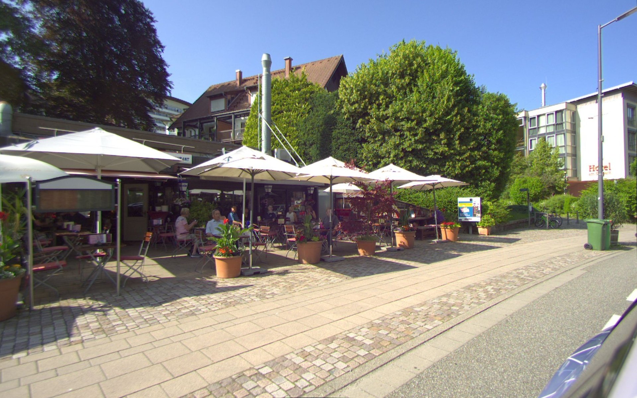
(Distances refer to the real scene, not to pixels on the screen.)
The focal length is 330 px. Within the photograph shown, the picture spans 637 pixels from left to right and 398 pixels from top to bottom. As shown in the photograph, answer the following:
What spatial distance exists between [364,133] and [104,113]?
24757mm

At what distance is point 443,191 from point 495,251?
7.59 metres

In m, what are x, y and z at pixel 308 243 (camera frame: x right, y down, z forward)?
(-0.13, 1.10, 7.76)

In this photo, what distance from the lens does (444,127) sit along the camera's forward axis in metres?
16.6

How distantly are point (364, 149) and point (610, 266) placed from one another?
1244cm

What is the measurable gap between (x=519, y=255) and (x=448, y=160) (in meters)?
8.69

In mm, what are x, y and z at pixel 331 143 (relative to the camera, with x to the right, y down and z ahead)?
(1023, -2883, 19121)

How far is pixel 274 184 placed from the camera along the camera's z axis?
13765 millimetres

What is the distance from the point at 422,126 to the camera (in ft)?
55.2

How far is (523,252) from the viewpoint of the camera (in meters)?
9.27

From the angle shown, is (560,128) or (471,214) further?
(560,128)

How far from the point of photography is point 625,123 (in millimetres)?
38134

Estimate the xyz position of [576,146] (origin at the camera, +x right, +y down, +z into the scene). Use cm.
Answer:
(3371, -603, 4241)

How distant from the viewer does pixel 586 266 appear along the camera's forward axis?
728 centimetres

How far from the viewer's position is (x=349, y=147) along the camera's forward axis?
18.9m

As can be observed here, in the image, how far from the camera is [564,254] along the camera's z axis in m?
8.83

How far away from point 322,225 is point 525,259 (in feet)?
16.8

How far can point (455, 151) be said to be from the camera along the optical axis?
1656 centimetres

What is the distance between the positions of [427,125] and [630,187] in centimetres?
1799

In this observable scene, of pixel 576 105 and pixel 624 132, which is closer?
pixel 624 132

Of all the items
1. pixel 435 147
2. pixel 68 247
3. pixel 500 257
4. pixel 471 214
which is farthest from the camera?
pixel 435 147

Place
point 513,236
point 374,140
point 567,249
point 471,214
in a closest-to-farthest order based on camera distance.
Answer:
1. point 567,249
2. point 513,236
3. point 471,214
4. point 374,140

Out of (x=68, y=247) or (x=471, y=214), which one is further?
(x=471, y=214)
